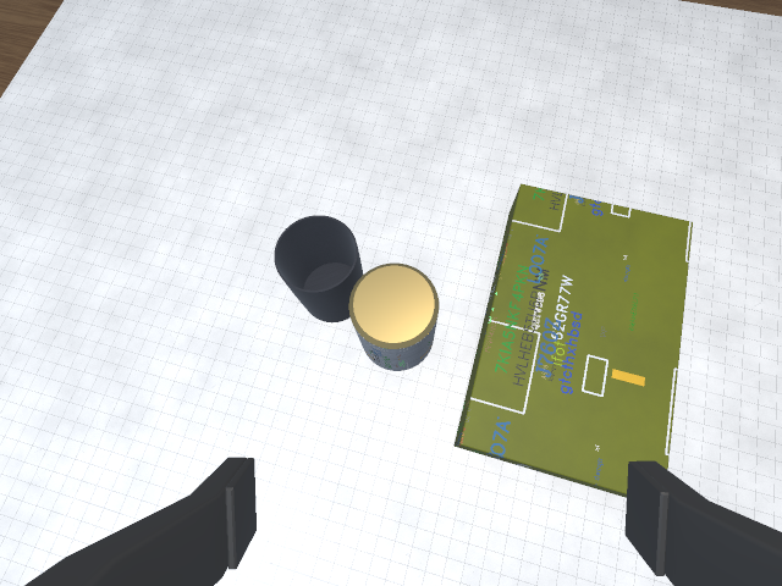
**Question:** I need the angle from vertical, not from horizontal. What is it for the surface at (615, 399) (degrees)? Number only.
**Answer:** 90

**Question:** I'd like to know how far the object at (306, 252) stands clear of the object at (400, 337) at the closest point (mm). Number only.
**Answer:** 10

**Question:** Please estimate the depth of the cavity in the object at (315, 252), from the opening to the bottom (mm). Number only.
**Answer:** 99

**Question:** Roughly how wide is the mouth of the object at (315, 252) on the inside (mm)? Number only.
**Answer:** 69

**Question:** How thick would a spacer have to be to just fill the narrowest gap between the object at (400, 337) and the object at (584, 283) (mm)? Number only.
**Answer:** 44

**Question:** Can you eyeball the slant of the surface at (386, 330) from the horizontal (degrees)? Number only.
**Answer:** 0

